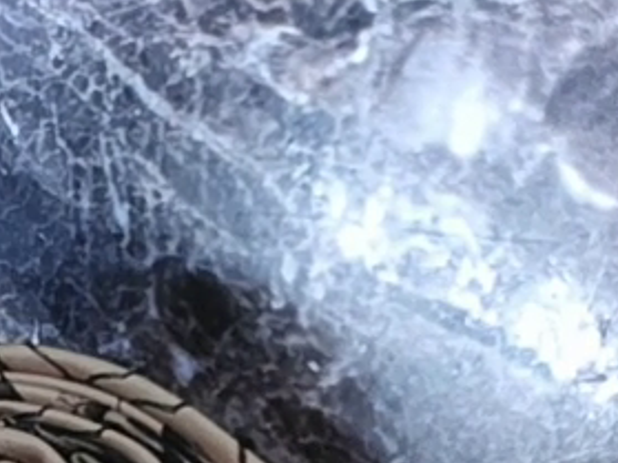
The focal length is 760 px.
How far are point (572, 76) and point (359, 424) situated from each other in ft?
0.134

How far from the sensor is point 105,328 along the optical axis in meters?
0.107

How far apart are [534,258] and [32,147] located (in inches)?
3.13

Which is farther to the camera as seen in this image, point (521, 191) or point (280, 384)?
point (280, 384)

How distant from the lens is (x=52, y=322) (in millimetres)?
119

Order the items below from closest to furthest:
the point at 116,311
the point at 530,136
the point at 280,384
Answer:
the point at 530,136 → the point at 280,384 → the point at 116,311

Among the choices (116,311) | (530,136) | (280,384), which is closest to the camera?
(530,136)

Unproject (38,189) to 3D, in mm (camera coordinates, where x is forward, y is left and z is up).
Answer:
(110, 41, 7)

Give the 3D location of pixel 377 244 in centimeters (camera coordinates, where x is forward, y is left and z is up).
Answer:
(6.9, -0.6, -0.1)

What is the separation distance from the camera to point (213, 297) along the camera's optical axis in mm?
87

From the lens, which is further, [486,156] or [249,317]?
[249,317]

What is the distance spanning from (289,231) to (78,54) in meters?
0.041

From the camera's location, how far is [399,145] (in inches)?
2.54

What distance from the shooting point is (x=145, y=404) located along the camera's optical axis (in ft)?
0.300

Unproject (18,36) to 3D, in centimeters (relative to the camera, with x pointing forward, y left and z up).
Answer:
(10.4, 4.2, 3.0)

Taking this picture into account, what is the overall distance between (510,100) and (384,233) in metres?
0.018

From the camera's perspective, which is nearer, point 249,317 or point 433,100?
point 433,100

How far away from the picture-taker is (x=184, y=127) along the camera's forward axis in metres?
0.083

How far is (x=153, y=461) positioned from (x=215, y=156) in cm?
3.6

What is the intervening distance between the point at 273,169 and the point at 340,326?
0.017m

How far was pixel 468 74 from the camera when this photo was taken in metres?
0.058

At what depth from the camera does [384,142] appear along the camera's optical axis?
2.58 inches

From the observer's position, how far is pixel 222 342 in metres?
0.088
